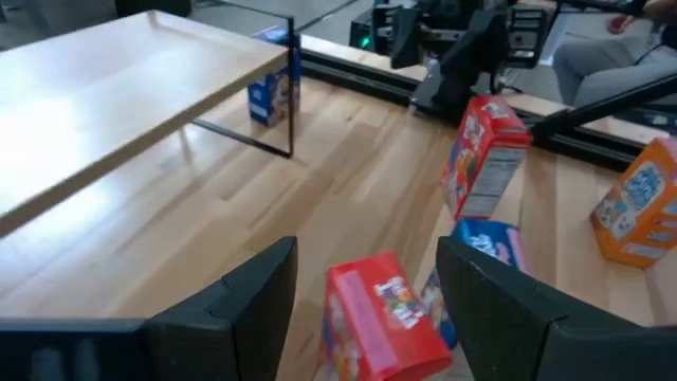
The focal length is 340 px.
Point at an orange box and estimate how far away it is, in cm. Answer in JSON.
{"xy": [633, 217], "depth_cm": 35.4}
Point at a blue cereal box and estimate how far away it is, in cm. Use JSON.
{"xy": [269, 93], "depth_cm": 47.7}
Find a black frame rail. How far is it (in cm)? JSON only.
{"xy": [209, 126], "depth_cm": 49.8}
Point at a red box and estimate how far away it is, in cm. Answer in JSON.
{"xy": [492, 143], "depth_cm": 33.0}
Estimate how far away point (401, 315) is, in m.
0.18
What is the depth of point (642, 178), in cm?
35.4
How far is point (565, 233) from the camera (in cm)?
40.5
